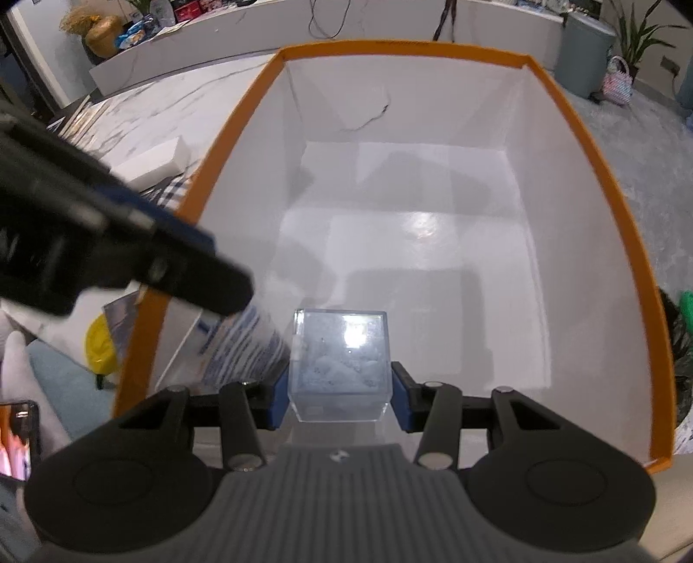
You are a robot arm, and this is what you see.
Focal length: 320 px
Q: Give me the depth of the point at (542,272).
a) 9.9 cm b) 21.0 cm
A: b
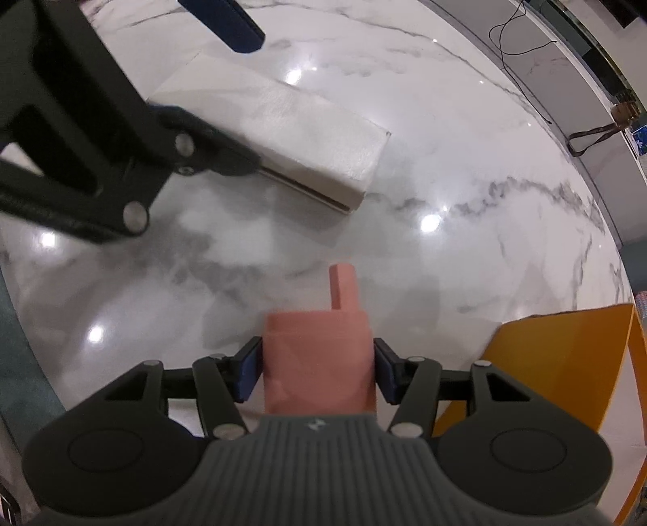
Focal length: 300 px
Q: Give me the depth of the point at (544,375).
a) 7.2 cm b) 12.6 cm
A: b
